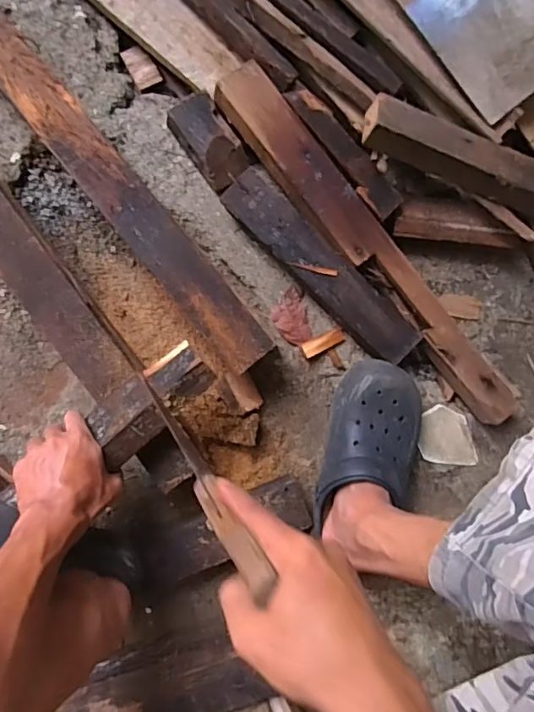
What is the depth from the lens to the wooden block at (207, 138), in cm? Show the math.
Edge pixels: (178, 103), (234, 182)
Real size across the view ≈ 12.5 cm
Apparent size = √((234 - 178)² + (182 - 103)²) = 97 px
Focal length ≈ 530 px
Depth = focal length × real size / apparent size = 530 × 12.5 / 97 = 68.3 cm
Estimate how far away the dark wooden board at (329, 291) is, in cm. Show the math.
Edge pixels: (235, 179), (408, 355)
Real size across the view ≈ 32.3 cm
Apparent size = √((408 - 235)² + (355 - 179)²) = 247 px
Depth = focal length × real size / apparent size = 530 × 32.3 / 247 = 69.3 cm
